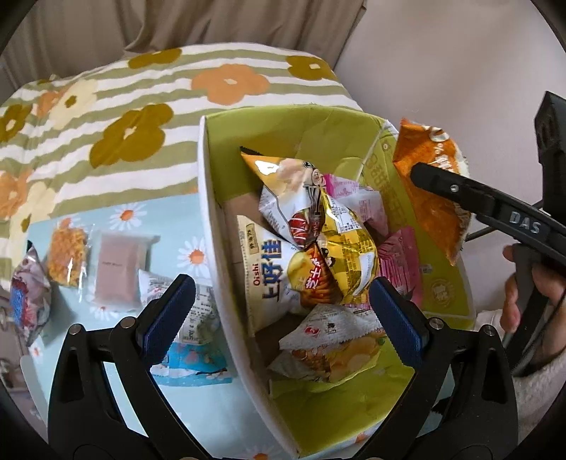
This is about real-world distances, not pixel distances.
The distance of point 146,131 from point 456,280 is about 78.9cm.
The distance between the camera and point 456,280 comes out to 18.6cm.
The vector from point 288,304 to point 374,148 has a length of 24.1cm.
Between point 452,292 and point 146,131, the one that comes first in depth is point 452,292.
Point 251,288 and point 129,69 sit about 106.4cm from each other.
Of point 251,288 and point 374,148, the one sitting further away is point 374,148.
